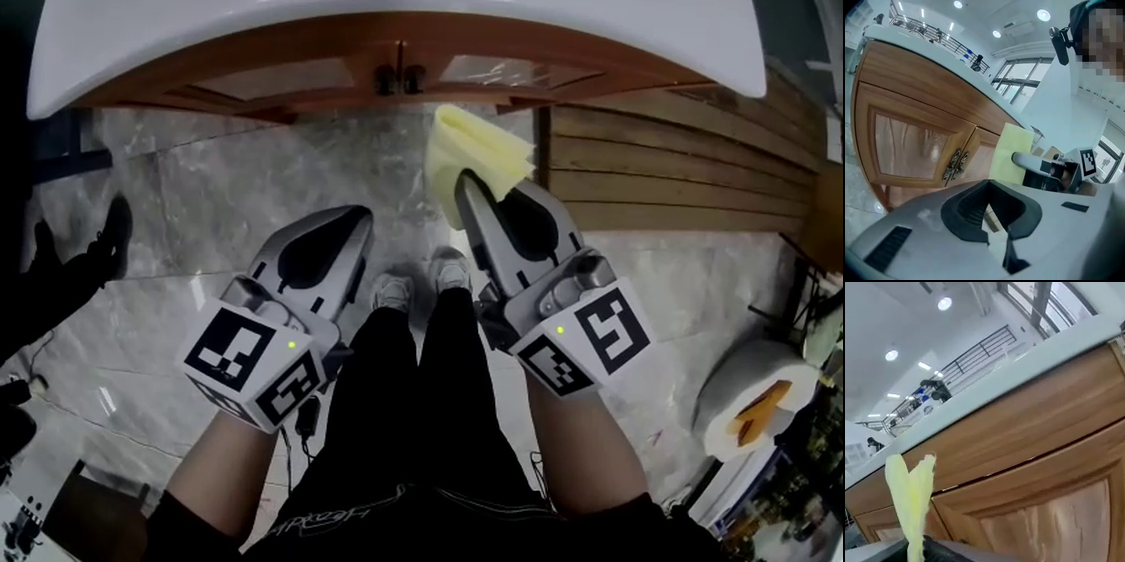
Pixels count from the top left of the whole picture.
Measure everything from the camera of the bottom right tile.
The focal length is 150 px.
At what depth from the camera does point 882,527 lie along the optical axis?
0.664 ft

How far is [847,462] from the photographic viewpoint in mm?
2523

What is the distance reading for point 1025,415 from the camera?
16.5 centimetres

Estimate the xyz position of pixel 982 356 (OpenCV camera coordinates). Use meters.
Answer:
(0.005, -2.434, 5.722)

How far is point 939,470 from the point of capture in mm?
178

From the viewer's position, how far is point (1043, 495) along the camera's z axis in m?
0.165

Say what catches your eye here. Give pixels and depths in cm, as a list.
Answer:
- cloth (910, 504): 7.3 cm

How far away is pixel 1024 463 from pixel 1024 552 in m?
0.135

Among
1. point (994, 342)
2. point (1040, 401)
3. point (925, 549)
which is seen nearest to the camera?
point (925, 549)

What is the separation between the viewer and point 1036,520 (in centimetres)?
17.0

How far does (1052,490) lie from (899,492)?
16.3 cm

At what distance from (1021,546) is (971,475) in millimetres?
128

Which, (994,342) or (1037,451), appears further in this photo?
(994,342)

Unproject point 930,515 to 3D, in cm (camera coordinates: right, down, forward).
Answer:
(-7.2, 14.0, 17.9)

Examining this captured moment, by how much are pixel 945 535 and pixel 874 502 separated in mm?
162

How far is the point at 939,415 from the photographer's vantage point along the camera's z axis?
17.1 cm

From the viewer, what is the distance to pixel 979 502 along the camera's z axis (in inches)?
6.73

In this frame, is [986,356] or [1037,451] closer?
[1037,451]
